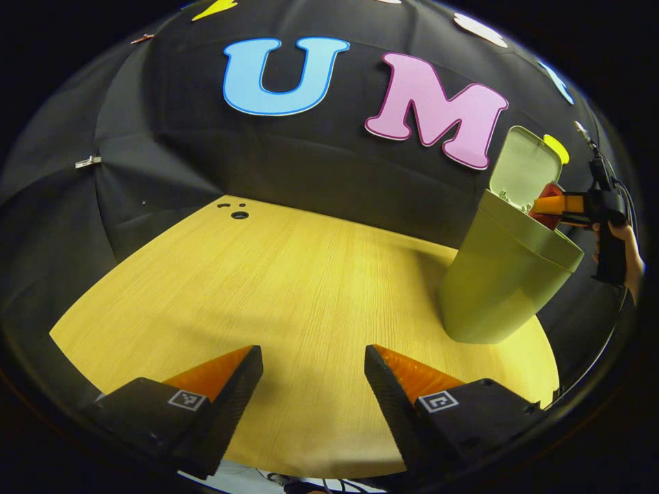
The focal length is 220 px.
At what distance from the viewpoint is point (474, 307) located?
0.984 ft

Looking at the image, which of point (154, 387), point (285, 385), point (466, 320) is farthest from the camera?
point (466, 320)

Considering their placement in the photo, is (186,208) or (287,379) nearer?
(287,379)

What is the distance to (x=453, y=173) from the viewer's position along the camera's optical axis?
495 millimetres

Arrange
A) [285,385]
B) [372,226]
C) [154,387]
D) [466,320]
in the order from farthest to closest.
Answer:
[372,226] → [466,320] → [285,385] → [154,387]

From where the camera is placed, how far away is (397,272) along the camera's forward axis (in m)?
0.526

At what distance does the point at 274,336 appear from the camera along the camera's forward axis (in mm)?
301

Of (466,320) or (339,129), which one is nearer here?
(466,320)

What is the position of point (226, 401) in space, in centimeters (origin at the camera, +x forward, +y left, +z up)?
(6.9, 4.6, -8.2)

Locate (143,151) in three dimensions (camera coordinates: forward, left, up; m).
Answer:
(0.471, 0.616, 0.382)

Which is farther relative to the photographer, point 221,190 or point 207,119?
point 221,190

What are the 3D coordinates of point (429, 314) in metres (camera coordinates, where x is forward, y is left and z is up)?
(0.408, -0.212, -0.157)

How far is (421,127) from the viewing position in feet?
1.432

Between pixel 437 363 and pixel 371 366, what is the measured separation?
0.880 feet

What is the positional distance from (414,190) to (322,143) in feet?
0.937

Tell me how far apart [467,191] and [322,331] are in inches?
21.80

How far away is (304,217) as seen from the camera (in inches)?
27.31

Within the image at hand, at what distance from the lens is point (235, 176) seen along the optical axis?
61.6 cm

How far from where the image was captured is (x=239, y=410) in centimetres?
8.1

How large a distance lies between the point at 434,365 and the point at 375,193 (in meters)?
0.502

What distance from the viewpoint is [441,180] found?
1.703 ft

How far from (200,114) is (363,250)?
66.7 cm

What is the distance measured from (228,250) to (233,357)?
0.393 m
